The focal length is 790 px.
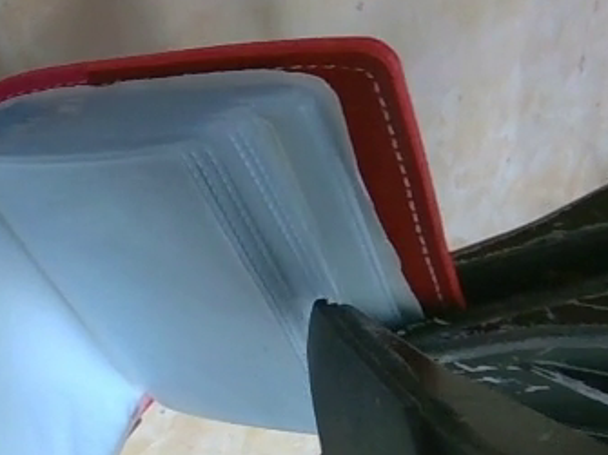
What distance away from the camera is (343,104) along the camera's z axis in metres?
0.128

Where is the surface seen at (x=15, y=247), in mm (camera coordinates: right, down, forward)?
(-60, 4, 156)

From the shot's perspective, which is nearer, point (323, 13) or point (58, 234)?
point (58, 234)

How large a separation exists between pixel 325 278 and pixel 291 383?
30mm

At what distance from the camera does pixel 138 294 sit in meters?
0.158

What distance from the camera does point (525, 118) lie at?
0.337m

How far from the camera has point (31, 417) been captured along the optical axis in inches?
6.60

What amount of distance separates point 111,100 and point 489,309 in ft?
0.268

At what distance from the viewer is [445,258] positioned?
0.497 ft

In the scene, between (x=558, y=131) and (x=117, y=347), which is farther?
(x=558, y=131)

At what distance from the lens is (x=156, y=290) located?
0.155 meters

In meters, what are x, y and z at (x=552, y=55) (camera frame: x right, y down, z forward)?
(0.097, -0.069, 0.339)

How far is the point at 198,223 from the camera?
137mm

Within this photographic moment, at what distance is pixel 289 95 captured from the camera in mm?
124

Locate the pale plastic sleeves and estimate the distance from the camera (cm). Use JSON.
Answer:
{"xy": [86, 243], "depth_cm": 15.0}

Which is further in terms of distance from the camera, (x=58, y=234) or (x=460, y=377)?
(x=58, y=234)
